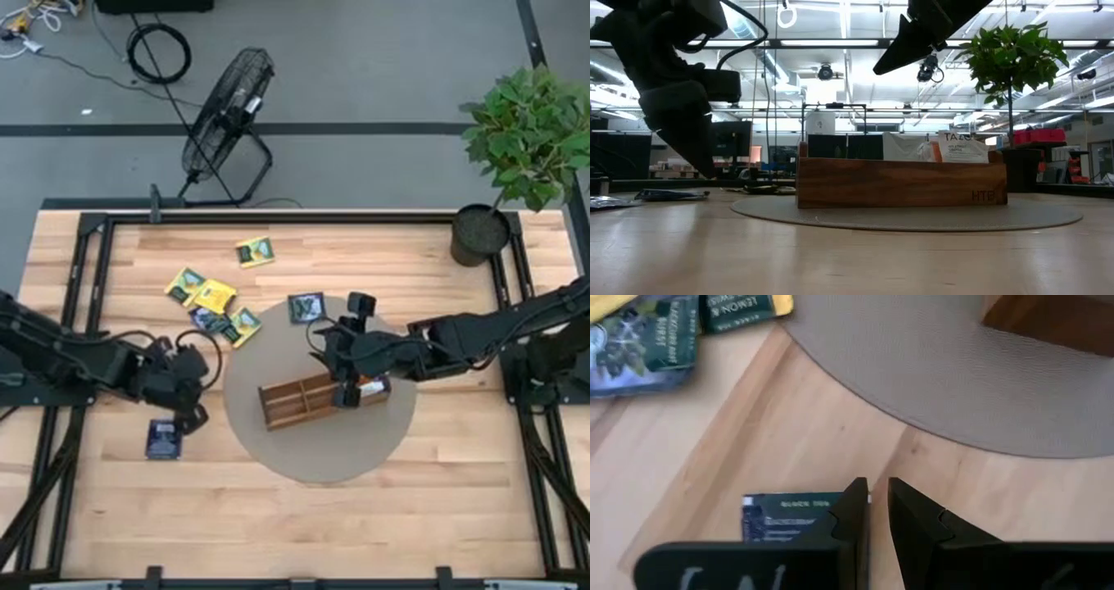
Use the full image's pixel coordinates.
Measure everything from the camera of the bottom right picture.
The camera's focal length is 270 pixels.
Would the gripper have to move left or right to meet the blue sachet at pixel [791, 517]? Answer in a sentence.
In this image, the blue sachet at pixel [791, 517] sits on the gripper's left.
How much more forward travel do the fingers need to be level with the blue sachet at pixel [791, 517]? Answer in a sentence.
The forward distance from the fingertips along the approach axis to the blue sachet at pixel [791, 517] is 0.014m.
